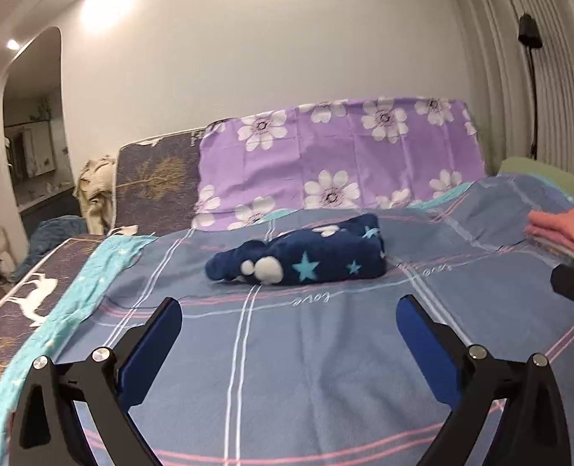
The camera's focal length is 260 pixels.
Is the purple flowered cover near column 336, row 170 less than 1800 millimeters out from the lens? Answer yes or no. yes
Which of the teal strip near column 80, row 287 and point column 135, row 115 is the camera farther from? point column 135, row 115
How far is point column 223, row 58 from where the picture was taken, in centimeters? 113.9 centimeters
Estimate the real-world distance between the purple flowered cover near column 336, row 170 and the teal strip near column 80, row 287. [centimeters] 107.1 centimeters
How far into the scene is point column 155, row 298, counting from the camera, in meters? 0.566 meters
